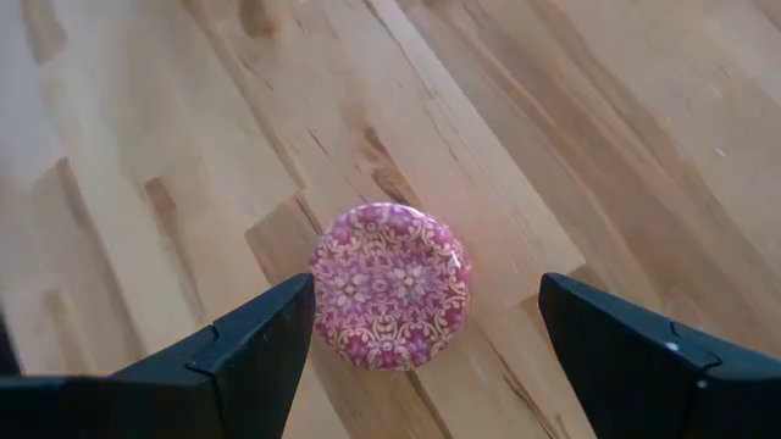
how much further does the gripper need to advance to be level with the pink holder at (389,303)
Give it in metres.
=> I'd say 0.027 m.
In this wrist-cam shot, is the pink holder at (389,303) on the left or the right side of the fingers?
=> Left for the pink holder at (389,303).
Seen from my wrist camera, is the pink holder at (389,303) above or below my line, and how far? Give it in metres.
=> Target offset 0.022 m down.
